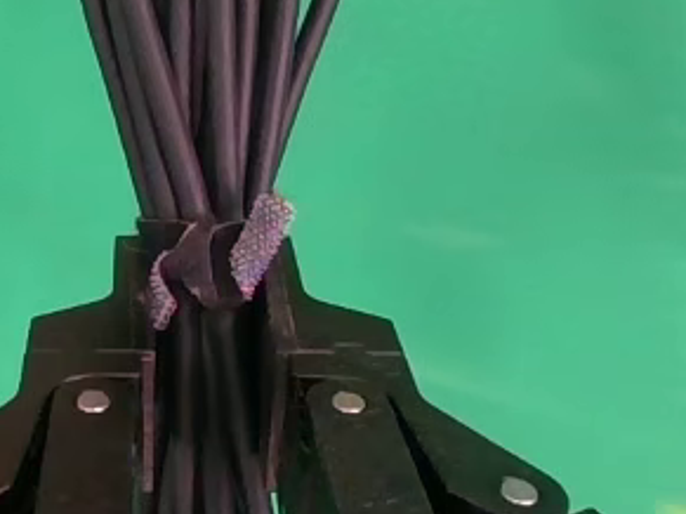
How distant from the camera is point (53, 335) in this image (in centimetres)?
13.1

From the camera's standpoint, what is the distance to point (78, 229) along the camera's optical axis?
252 millimetres

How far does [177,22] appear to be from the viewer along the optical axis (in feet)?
0.468

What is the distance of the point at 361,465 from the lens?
0.109 m

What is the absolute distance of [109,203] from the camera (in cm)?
25.1

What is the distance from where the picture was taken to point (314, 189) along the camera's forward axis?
0.245 metres

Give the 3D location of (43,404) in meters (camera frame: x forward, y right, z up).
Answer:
(0.115, -0.036, -0.018)

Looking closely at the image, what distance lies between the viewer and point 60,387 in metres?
0.116

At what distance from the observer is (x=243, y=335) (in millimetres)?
146

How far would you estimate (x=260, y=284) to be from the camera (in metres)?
0.146
